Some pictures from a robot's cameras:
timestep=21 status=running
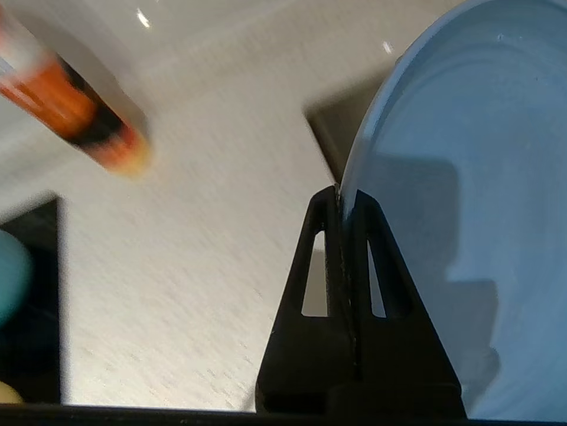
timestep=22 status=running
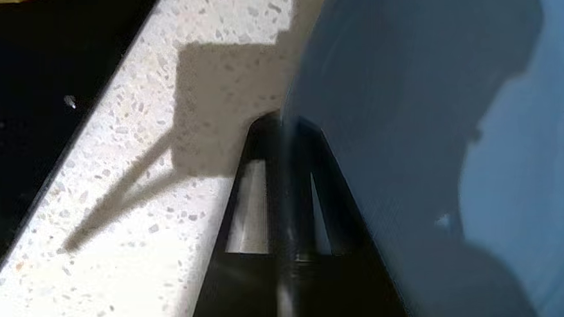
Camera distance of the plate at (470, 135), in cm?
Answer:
about 19 centimetres
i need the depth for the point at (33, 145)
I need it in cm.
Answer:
about 17 centimetres
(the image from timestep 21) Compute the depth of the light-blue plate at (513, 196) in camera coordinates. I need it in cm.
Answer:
about 18 centimetres
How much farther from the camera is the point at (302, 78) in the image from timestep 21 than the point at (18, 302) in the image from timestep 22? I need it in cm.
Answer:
20 centimetres
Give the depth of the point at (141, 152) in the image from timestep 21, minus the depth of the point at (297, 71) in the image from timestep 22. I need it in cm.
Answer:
21 centimetres
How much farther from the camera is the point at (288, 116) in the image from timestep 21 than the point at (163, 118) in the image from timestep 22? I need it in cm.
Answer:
18 centimetres
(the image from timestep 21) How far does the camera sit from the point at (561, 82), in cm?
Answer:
about 18 centimetres
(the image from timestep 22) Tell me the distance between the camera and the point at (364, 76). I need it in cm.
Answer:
about 17 centimetres
